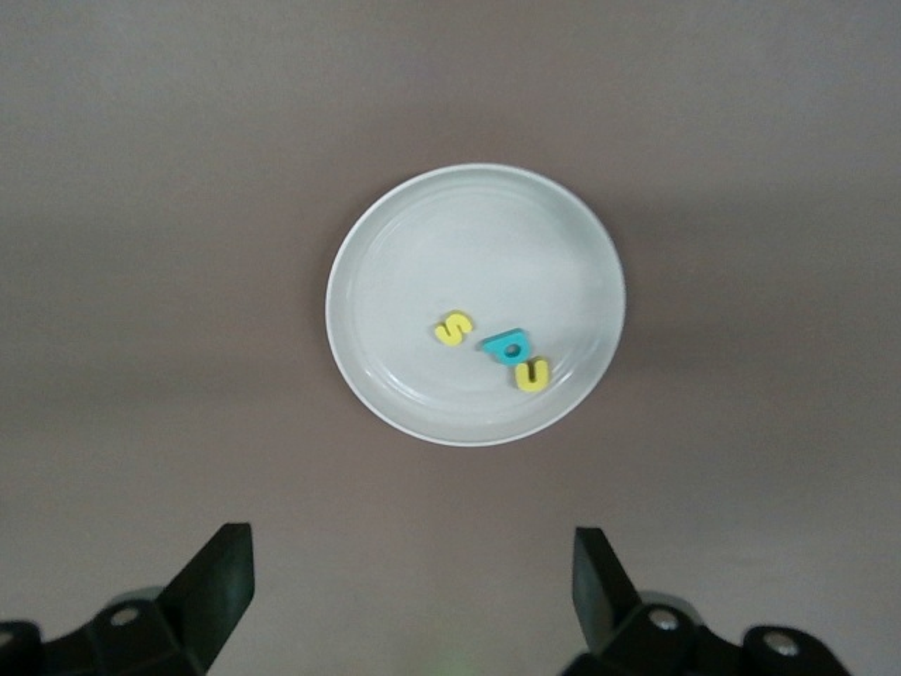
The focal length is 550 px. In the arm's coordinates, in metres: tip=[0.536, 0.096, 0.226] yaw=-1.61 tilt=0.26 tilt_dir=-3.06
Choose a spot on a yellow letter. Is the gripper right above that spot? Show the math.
Yellow letter: at (455, 327)
Where the gripper would land: (424, 306)
Gap right in the picture ≈ 0.022 m
Gap up in the picture ≈ -0.014 m
Picture right, in the arm's axes = (cos(yaw), sin(yaw)) = (cos(-1.61), sin(-1.61)) = (-0.039, -0.999)
Picture up, in the arm's axes = (-sin(yaw), cos(yaw)) = (0.999, -0.039)
Move = gap right · picture right + gap up · picture up = 0.022 · (-0.039, -0.999) + (-0.014) · (0.999, -0.039) = (-0.015, -0.021) m
New position = tip + move = (0.536, 0.096) + (-0.015, -0.021) = (0.521, 0.075) m
Length of the move = √((-0.015)² + (-0.021)²) = 0.026 m
Lined up (within 0.02 m)? 0.026 ≥ 0.02, so no
